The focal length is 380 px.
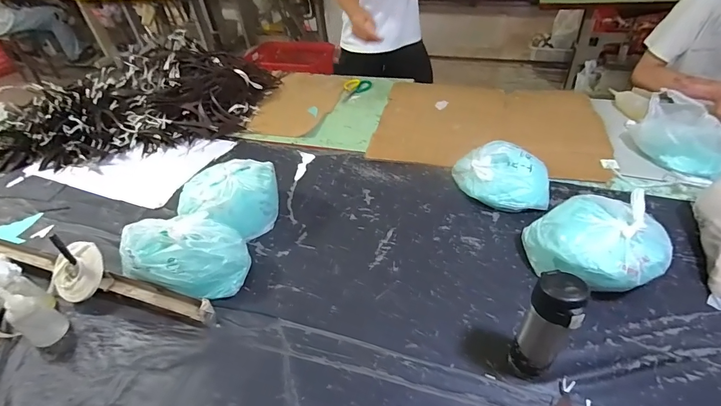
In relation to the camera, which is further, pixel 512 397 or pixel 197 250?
pixel 197 250

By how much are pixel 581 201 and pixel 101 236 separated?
46.49 inches

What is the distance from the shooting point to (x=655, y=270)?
2.307ft

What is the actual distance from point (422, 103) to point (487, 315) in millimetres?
955

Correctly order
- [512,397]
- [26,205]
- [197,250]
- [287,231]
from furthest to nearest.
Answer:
[26,205], [287,231], [197,250], [512,397]

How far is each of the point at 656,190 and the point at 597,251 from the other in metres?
0.495

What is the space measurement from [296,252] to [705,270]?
0.865 metres

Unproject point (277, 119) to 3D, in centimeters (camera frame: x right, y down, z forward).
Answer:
(-30.9, -31.1, 140.5)

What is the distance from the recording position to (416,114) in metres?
1.422

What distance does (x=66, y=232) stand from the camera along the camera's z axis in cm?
102.8

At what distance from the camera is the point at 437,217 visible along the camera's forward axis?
0.950m

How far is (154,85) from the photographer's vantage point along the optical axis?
4.609 ft

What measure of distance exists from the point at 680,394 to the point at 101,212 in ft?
4.504

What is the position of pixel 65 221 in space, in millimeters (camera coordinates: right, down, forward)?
(-847, 52, 1084)

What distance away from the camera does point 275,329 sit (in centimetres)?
73.9

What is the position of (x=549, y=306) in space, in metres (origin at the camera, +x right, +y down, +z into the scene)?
(0.253, 0.139, 0.505)

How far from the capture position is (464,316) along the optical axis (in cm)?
74.0

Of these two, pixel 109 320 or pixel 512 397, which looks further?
pixel 109 320

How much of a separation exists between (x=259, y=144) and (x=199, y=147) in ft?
0.719

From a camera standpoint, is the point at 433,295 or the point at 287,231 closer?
the point at 433,295

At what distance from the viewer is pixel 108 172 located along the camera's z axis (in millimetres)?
1287

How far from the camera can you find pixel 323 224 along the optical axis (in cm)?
97.2

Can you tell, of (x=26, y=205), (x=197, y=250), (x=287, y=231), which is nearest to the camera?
(x=197, y=250)
